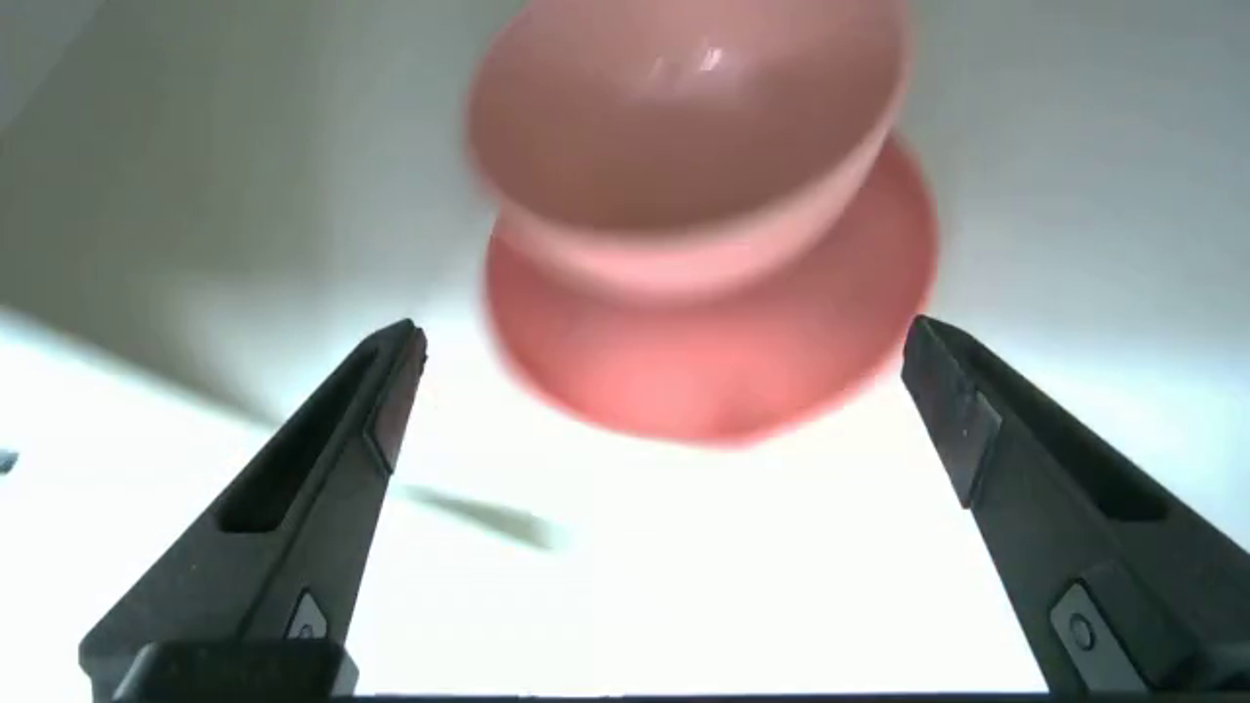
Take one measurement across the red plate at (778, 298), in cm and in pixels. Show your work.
Actual span ≈ 14.6 cm
Edge pixels: (504, 356), (934, 266)
Span in the image = sqrt((934 - 504)^2 + (356 - 266)^2) = 439 px
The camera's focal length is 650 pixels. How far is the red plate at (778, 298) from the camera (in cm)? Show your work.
Distance from the camera = focal length * actual span / span in the image = 650 * 14.6 / 439 = 21.6 cm
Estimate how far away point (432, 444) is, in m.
0.237
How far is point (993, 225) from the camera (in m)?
0.210
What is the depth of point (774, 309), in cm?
21.1
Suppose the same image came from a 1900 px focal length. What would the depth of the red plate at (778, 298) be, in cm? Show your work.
Distance from the camera = focal length * actual span / span in the image = 1900 * 14.6 / 439 = 63.2 cm
